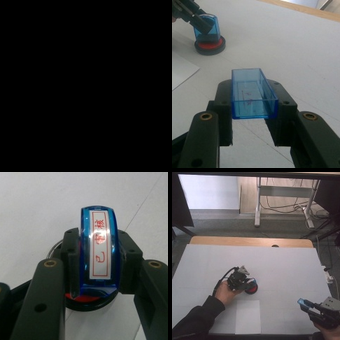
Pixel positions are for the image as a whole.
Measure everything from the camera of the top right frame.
(1) Distance between the point at <330, 113> and the stamp located at <209, 28> please
Solution: 0.251 m.
(2) Depth estimate for the stamp located at <209, 28>, please.
Solution: 0.282 m.
(3) quick check: the point at <211, 140> or the point at <330, 113> closer to cam?
Solution: The point at <211, 140>.
